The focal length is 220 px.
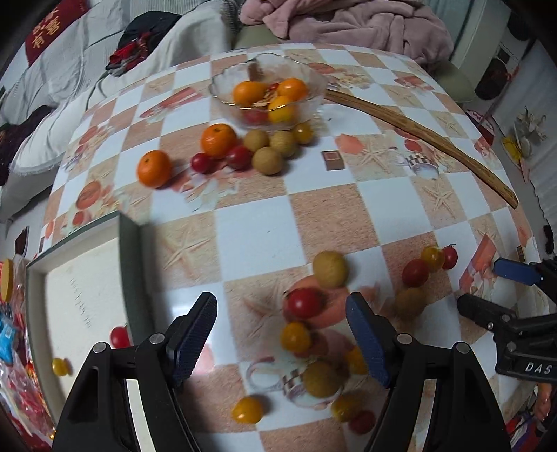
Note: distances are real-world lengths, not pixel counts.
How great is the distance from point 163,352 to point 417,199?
232 millimetres

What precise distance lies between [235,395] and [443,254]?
204 millimetres

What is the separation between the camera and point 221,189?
0.192m

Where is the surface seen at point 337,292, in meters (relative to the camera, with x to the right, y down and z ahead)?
(0.045, 0.050, 0.153)

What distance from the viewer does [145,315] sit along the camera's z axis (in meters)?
0.135

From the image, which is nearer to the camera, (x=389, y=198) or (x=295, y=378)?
(x=295, y=378)

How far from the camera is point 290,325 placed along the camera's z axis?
133mm

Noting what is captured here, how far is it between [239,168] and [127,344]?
18.1cm

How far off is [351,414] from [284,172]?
0.686 feet

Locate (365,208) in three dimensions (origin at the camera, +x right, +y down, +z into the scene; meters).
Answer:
(0.077, -0.016, 0.181)

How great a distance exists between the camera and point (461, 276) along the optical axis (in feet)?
0.497

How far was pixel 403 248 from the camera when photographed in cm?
16.6

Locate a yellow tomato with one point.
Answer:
(60, 367)

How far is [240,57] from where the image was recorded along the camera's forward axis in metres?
0.293

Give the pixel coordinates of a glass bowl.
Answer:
(268, 88)

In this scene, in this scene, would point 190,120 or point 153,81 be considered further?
point 153,81

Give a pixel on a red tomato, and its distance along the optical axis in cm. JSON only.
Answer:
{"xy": [119, 337], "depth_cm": 11.7}

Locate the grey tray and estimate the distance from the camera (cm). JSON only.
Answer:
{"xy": [130, 265], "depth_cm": 14.0}

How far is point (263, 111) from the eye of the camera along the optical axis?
17.5 cm

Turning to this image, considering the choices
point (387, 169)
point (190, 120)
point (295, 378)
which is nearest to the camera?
point (295, 378)

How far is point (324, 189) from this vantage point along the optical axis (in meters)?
0.189
